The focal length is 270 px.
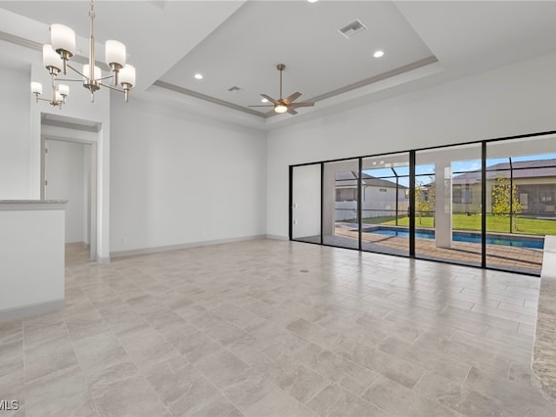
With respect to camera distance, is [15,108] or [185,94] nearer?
[15,108]

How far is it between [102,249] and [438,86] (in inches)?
297

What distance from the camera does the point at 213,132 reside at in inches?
301

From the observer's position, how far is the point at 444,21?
3629mm

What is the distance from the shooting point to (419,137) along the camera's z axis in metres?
5.92

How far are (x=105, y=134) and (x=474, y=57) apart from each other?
22.2 feet

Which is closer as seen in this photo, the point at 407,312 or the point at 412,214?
the point at 407,312

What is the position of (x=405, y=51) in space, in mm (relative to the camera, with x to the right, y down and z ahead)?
(2197, -2723, 4773)

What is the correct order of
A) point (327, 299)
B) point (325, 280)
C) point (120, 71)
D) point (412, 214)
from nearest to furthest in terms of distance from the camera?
point (120, 71) → point (327, 299) → point (325, 280) → point (412, 214)

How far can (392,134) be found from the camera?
6321mm

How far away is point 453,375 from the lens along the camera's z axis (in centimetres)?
209

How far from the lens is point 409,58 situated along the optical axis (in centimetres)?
502

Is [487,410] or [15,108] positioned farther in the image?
[15,108]

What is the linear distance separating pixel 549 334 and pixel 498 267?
5.67 metres

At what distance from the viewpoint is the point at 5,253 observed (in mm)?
2698

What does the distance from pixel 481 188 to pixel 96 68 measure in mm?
6550

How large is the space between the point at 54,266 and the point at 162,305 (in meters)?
1.31

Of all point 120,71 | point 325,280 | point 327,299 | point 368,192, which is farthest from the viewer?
point 368,192

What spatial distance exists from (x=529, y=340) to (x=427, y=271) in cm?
243

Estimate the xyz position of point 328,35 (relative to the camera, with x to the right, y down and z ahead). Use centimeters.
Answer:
(78, -271, 425)

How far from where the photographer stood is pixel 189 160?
7.10 meters

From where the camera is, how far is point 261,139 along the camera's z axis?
8982mm

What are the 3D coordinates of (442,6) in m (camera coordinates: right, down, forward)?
(1.99, -2.45, 3.37)
